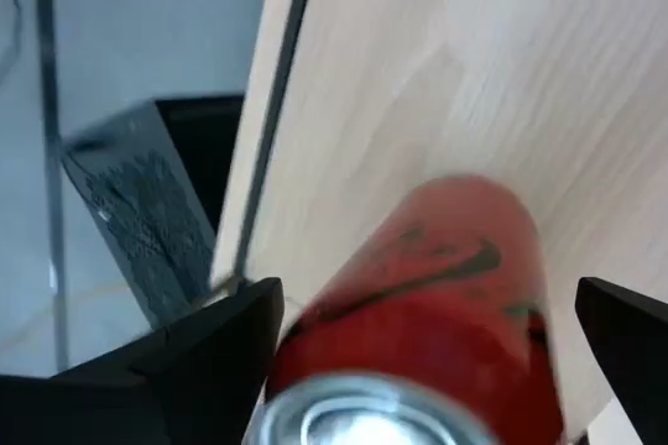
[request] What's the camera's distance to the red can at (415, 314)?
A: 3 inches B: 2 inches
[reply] A: 3 inches
